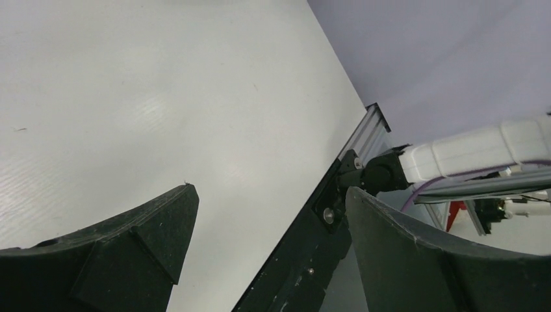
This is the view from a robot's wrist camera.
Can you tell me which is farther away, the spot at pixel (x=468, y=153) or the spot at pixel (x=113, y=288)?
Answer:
the spot at pixel (x=468, y=153)
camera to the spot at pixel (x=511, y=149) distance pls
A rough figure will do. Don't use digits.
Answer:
fifteen inches
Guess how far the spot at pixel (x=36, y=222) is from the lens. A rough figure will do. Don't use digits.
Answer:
ten inches
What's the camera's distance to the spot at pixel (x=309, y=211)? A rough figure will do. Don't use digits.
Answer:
twenty inches
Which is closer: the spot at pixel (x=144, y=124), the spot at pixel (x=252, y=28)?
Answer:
the spot at pixel (x=144, y=124)
